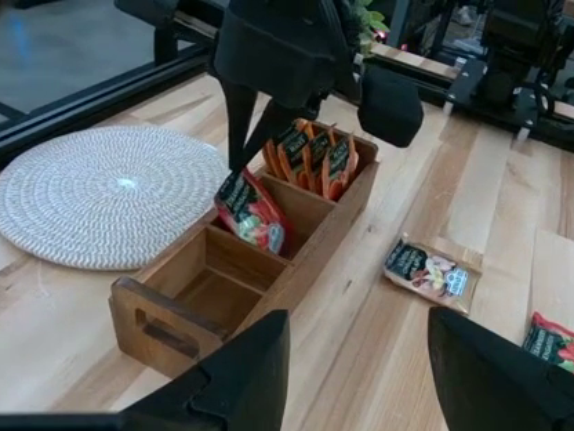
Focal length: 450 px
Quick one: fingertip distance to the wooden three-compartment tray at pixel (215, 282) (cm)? 22.7cm
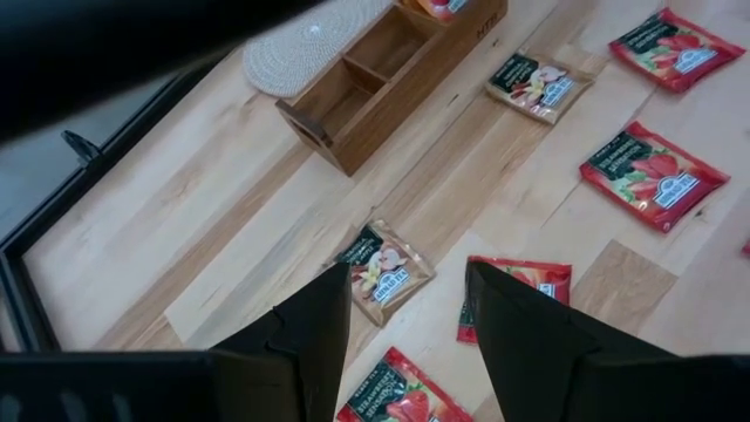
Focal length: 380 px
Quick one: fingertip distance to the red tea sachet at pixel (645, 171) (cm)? 26.6cm
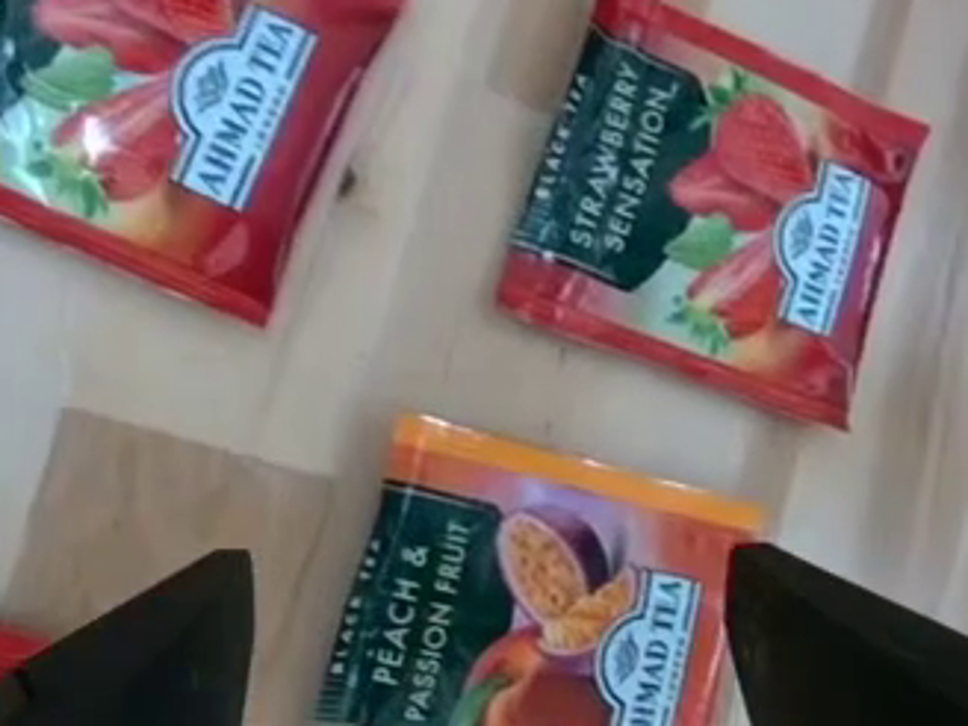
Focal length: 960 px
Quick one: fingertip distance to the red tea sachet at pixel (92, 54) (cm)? 10.4cm
